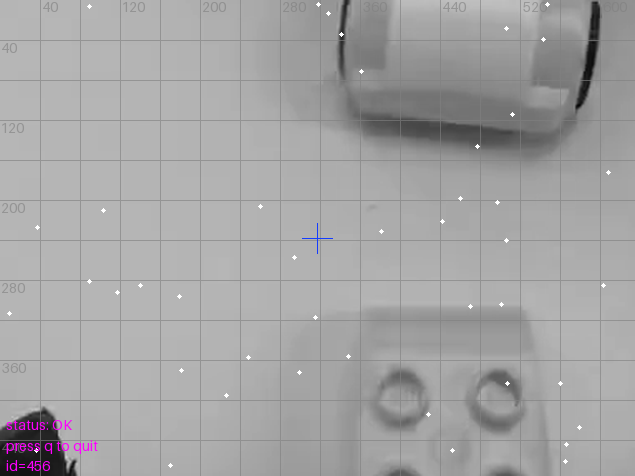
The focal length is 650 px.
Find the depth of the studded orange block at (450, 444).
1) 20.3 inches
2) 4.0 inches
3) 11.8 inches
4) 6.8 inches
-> 2
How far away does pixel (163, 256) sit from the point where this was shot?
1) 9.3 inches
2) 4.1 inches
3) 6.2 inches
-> 3
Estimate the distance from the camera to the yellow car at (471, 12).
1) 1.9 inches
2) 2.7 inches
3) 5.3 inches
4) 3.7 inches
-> 3
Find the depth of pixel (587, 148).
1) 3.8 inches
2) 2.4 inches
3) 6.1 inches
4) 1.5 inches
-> 3
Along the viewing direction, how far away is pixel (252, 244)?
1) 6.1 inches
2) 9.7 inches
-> 1
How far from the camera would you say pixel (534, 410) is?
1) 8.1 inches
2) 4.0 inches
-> 2
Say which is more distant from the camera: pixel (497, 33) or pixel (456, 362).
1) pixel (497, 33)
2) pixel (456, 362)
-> 1
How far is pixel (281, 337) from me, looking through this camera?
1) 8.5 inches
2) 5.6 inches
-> 2
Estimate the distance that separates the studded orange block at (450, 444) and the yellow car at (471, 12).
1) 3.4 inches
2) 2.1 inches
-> 1
